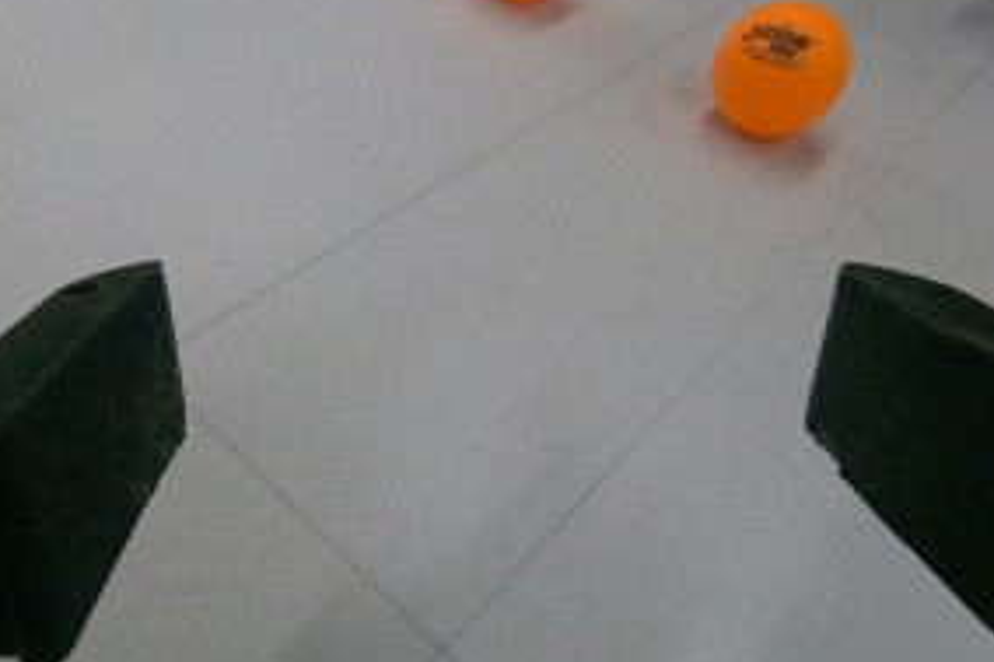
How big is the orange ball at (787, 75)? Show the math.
Actual size: about 3.8 cm
Edges: (735, 23), (824, 112)
Size in pixels = sqrt((824 - 735)^2 + (112 - 23)^2) = 126 px
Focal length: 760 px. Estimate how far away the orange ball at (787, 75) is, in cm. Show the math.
Depth = focal length * actual size / size in pixels = 760 * 3.8 / 126 = 22.9 cm
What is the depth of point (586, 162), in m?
0.23
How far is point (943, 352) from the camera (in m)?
0.08
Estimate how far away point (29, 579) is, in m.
0.07
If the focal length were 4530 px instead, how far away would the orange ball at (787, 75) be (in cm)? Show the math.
Depth = focal length * actual size / size in pixels = 4530 * 3.8 / 126 = 136.6 cm
